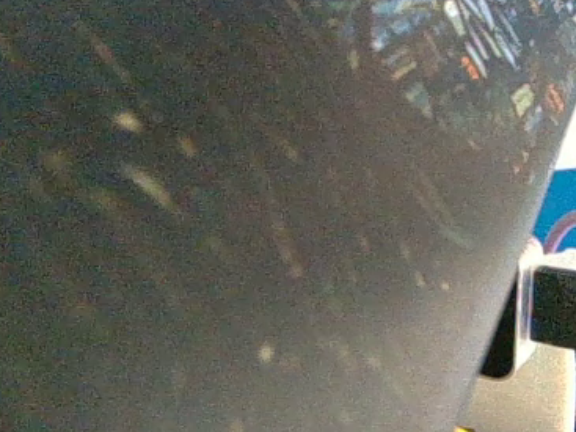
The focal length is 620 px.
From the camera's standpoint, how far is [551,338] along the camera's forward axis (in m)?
0.182

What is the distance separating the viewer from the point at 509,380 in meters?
0.193

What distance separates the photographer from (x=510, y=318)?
179 millimetres

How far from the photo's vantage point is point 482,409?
0.636 ft

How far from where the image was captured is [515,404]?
0.627 ft

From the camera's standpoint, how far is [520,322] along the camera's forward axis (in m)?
0.179
